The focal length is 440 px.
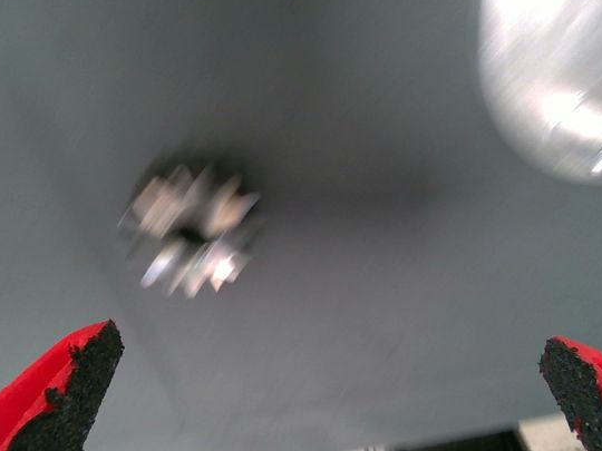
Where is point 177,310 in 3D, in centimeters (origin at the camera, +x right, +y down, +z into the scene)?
(-5.1, 3.5, 17.8)

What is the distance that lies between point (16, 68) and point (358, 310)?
15.2 centimetres

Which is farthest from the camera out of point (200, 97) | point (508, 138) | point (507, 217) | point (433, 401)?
point (433, 401)

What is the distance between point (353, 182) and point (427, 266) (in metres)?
0.055

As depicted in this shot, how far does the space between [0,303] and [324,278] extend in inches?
5.04

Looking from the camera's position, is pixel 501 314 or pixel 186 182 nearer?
pixel 186 182

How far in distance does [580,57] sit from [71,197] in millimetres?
169

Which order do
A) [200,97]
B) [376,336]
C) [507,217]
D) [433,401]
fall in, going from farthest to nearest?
1. [433,401]
2. [376,336]
3. [507,217]
4. [200,97]

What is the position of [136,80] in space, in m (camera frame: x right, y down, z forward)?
(-0.048, -0.043, 0.128)

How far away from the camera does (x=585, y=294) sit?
206mm

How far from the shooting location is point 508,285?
196 millimetres

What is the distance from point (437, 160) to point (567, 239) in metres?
0.077

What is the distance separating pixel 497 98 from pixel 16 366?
22.0cm

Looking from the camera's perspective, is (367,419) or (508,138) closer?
(508,138)

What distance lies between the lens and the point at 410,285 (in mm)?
188

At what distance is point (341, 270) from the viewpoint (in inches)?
7.01

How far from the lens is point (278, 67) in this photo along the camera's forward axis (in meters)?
0.131

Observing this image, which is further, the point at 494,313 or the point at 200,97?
the point at 494,313

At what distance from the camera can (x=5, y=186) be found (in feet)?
0.455

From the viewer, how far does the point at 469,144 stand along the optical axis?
15.4 centimetres

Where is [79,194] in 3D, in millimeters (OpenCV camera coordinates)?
(-74, -10, 144)

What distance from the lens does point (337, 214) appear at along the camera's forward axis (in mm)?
163

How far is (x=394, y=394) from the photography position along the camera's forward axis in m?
0.231
